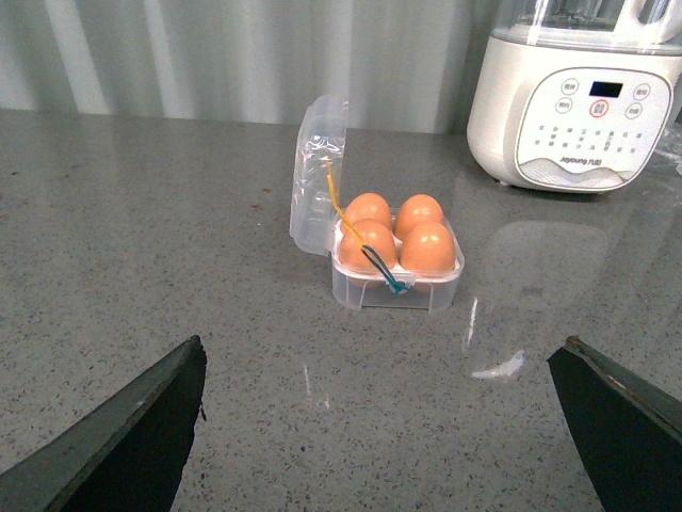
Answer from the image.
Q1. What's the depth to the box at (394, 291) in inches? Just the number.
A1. 12.2

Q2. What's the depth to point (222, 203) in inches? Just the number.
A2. 18.7

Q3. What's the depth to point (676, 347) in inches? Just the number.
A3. 12.2

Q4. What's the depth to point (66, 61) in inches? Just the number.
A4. 28.1

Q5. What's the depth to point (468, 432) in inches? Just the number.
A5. 9.5

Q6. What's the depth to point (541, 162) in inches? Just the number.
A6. 19.4

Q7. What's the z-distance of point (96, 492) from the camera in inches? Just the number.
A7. 2.4

